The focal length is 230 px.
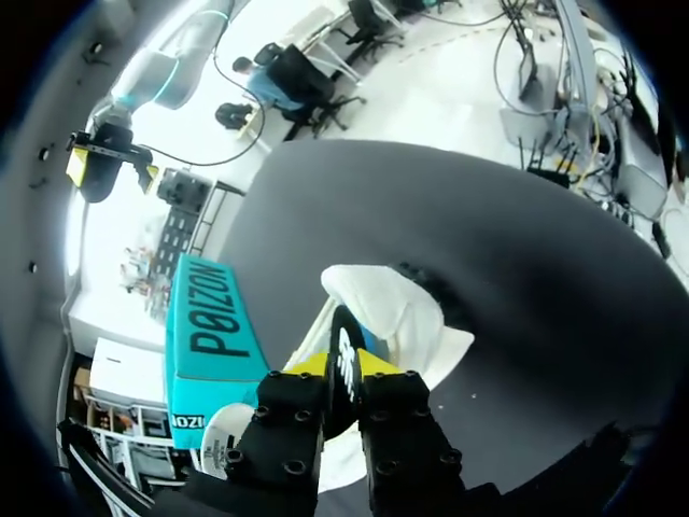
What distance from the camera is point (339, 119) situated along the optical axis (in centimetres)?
200.0

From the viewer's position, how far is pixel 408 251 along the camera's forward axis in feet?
0.728

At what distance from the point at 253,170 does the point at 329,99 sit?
53.75 inches

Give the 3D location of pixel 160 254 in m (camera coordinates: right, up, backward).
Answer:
(-2.167, 0.113, -2.035)

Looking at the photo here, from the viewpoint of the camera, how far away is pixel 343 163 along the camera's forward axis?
351 millimetres

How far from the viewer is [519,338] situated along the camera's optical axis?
0.417 feet

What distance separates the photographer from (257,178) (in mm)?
687

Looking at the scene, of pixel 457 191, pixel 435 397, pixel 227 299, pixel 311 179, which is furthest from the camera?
pixel 227 299

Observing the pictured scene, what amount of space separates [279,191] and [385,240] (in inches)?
14.04

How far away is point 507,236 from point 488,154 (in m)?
1.059

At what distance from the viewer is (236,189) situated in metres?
2.503

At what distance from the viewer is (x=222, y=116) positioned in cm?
195.5

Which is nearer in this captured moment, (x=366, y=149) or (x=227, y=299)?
(x=366, y=149)

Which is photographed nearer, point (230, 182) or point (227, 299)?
point (227, 299)

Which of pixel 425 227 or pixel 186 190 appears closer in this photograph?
pixel 425 227

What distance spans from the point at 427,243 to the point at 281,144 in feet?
2.051

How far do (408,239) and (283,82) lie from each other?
6.464 feet

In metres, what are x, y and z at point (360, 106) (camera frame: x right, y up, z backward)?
(0.147, 1.533, -1.818)

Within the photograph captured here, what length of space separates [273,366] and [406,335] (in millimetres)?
290

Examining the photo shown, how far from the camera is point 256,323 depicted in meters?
0.400

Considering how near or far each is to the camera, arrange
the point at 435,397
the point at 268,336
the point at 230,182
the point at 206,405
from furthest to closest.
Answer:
the point at 230,182 → the point at 268,336 → the point at 206,405 → the point at 435,397

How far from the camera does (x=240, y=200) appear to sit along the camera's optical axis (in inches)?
105.53

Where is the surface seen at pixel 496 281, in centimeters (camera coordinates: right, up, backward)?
(12.2, -1.4, -15.3)
